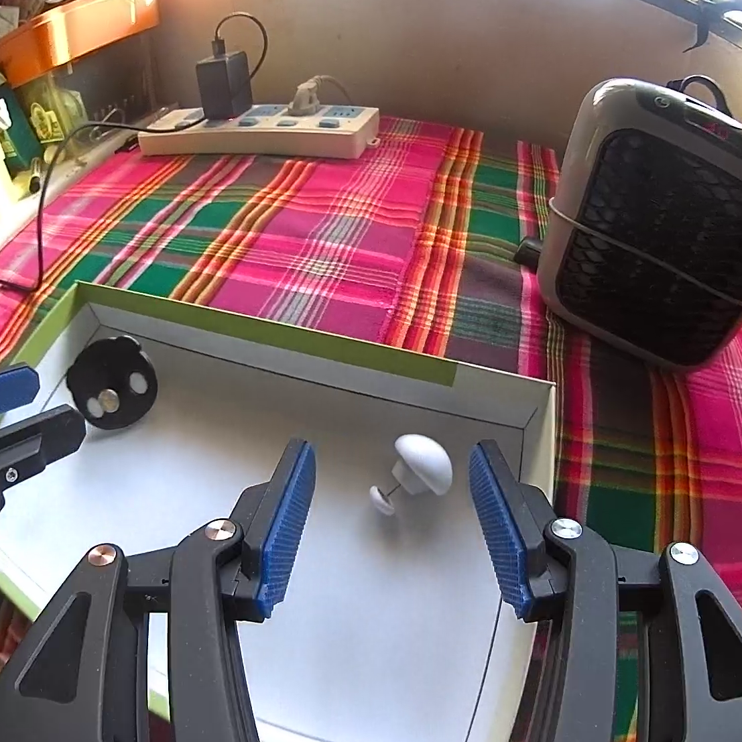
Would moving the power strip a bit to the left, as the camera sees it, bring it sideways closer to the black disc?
yes
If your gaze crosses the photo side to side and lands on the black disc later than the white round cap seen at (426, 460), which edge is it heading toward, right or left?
left
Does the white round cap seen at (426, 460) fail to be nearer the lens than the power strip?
no
